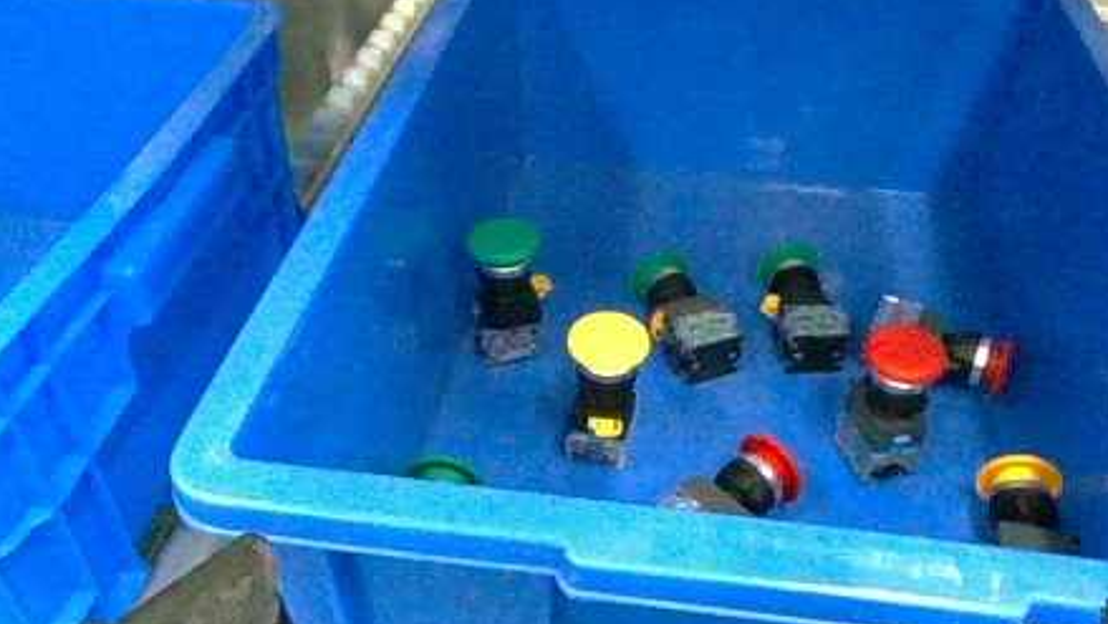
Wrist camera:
Toward which side of the image, left or right, must the red button at column 907, row 354 move to be horizontally centred?
left
Is the red button at column 907, row 354 too wide to fit between the fingers when they open to 70 mm?
No.
Moving the large blue crate at column 930, row 114 horizontally to reach the yellow button at column 609, row 342: right or left?
left
To get to the yellow button at column 609, row 342, what vertical direction in the photo does the large blue crate at column 930, row 114 need to move in?
down
For moving the large blue crate at column 930, row 114 to the red button at column 907, row 354, state the direction in the image: up or down.
down
Hey, can you tell me if the yellow button at column 609, row 342 is wider than 95 mm?
No.
